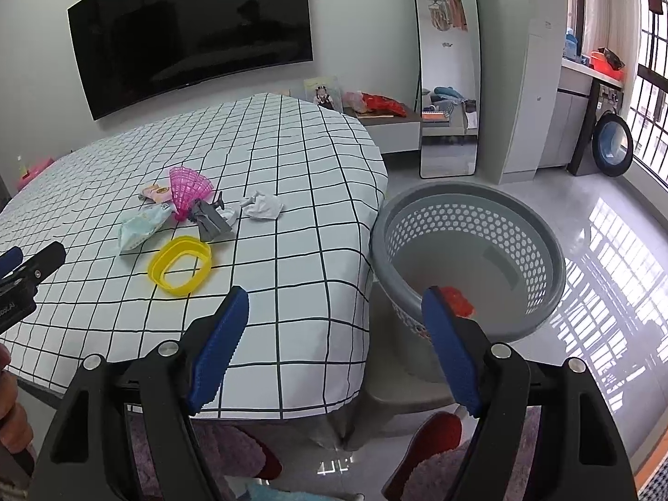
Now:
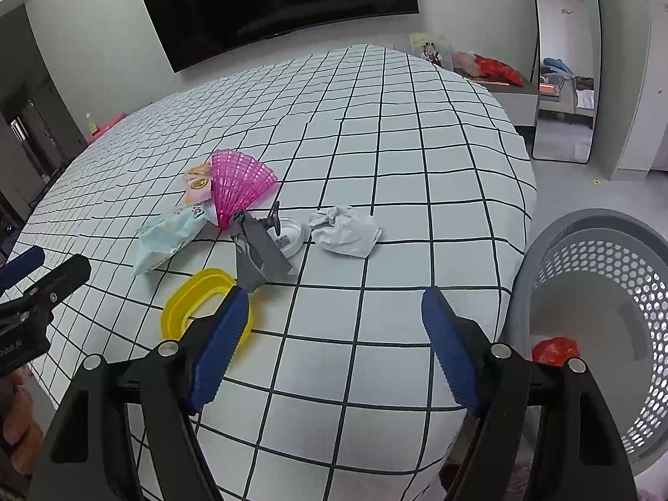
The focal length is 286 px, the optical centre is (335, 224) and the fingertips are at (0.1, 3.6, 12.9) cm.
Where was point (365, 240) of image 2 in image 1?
[274, 208]
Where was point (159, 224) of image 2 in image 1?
[138, 216]
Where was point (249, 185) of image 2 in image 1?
[196, 191]
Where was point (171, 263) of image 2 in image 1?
[143, 246]
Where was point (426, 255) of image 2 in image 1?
[311, 213]
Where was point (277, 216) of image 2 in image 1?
[221, 199]
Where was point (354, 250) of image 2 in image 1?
[268, 215]
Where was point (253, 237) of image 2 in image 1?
[208, 213]
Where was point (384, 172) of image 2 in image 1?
[282, 177]
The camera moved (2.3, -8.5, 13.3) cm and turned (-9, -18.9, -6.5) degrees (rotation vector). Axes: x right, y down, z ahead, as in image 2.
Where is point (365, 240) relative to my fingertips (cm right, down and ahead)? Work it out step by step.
Match in image 1: (274, 208)
Lens distortion: small
Corrected for the turn = (274, 208) rotated by (9, 18.9, 6.5) degrees = (374, 161)
Disparity in y = 161 - 240 = -79 px
Pixels from centre = 161 - 224 = -63 px
Depth = (focal length * move down - pixels from centre * move ahead) / disparity = (286 * (-8.5) - (-63) * 13.3) / (-79) = (-2431 - (-837.9)) / (-79) = -1593.1 / (-79) = 20.2 cm
Right of the camera = (x - centre x) * depth / focal length = (365 - 335) * 20.2 / 286 = 2.1 cm
Down from the camera = (y - centre y) * depth / focal length = (240 - 224) * 20.2 / 286 = 1.1 cm
From the fingertips = (right, down, depth) - fingertips = (2.1, 1.1, 20.2) - (0.1, 3.6, 12.9) = (2.0, -2.5, 7.3) cm
Between the fingers? no
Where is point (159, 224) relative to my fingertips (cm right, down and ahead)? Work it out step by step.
Match in image 1: (138, 216)
Lens distortion: too large to triangulate
Estimated depth ≈ 22.1 cm
Right of the camera ≈ -15.7 cm
Down from the camera ≈ 0.1 cm
From the fingertips = (right, down, depth) - fingertips = (-15.7, 0.1, 22.1) - (0.1, 3.6, 12.9) = (-15.8, -3.5, 9.2) cm
Between the fingers? no
